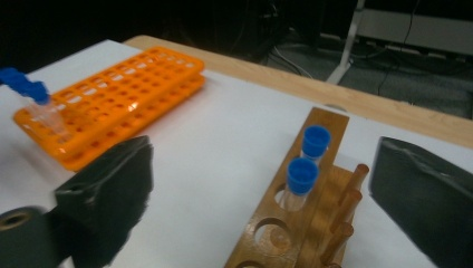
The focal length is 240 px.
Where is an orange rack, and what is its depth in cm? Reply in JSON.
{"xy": [110, 104], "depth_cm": 31.8}
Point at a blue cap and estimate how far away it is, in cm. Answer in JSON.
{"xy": [302, 170], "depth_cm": 13.3}
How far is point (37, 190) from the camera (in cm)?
28.0
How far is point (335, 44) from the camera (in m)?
1.958
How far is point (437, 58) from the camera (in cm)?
170.6
